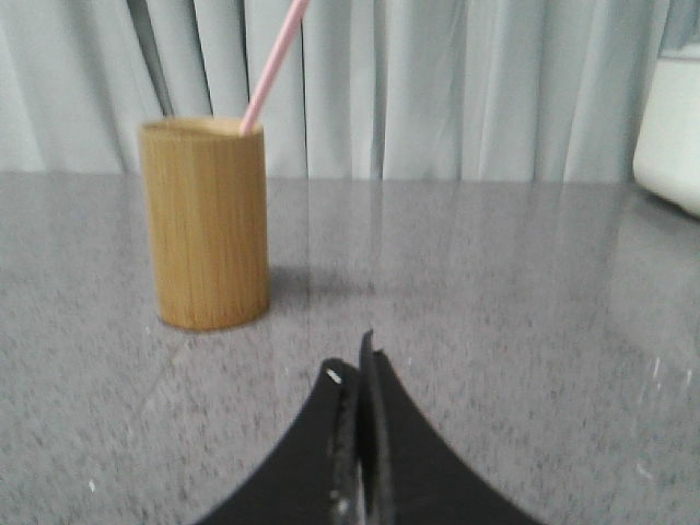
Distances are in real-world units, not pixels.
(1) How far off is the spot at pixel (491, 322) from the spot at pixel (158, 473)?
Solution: 23.8 cm
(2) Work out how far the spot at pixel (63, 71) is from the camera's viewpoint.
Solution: 73.1 cm
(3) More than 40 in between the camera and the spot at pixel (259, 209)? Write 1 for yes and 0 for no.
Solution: 0
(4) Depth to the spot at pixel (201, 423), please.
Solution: 28.1 cm
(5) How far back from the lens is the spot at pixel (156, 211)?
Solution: 34.7 cm
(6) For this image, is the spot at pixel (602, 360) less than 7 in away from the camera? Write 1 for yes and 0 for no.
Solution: 0
